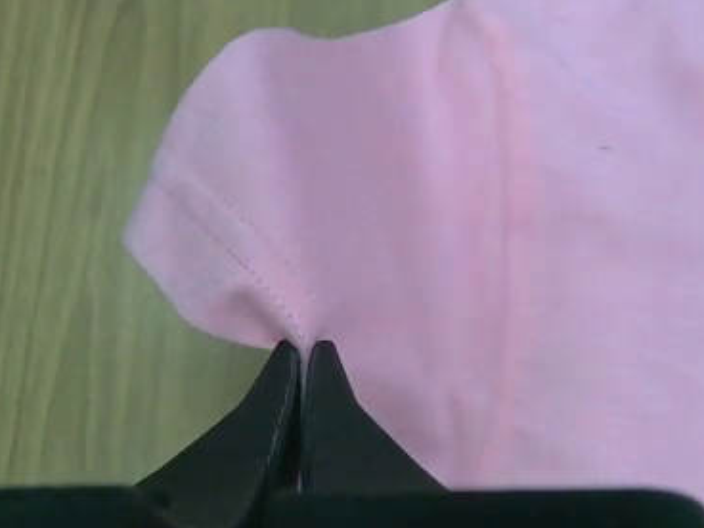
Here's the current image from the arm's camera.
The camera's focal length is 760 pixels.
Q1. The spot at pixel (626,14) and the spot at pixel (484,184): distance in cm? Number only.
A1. 7.6

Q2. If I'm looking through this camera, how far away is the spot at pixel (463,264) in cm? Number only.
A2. 24.4

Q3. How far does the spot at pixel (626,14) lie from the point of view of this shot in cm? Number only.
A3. 25.5

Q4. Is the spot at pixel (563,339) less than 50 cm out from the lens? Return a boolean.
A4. True

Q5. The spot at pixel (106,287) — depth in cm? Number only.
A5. 25.0

